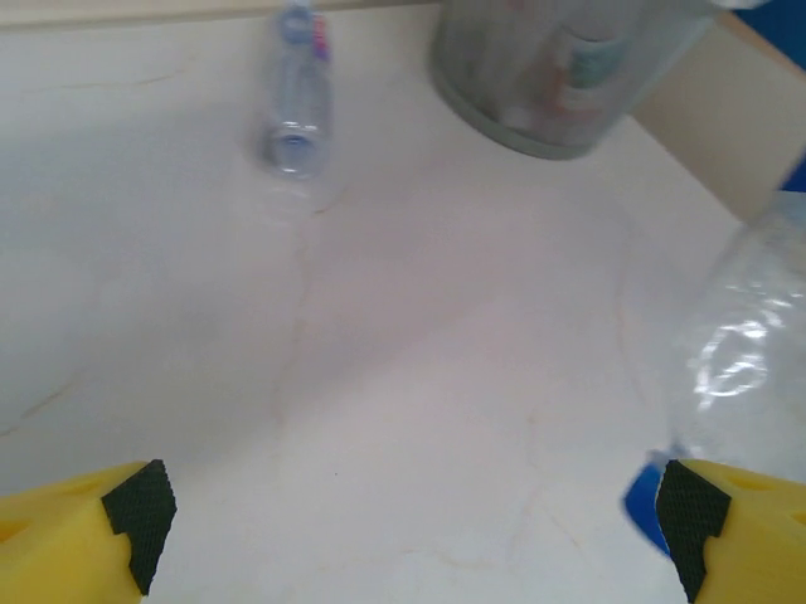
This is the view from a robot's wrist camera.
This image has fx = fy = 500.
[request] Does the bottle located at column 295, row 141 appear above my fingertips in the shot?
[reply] yes
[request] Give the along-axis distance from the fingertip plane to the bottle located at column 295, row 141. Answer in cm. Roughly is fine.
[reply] 29
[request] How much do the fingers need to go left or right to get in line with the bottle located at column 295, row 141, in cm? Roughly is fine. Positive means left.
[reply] 8
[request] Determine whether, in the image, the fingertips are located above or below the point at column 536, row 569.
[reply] above
